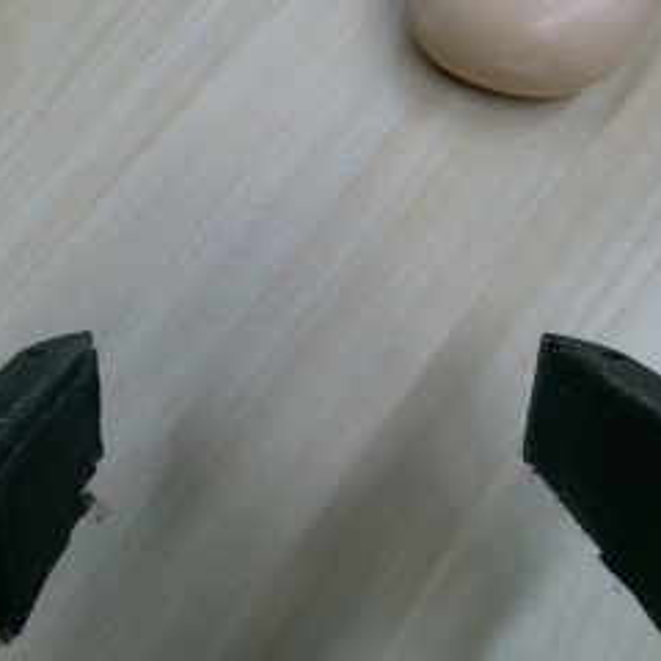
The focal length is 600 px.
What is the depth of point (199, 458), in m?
0.125
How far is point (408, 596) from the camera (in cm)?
11.6
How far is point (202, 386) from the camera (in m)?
0.129
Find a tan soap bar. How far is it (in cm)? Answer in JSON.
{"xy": [535, 48], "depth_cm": 12.5}
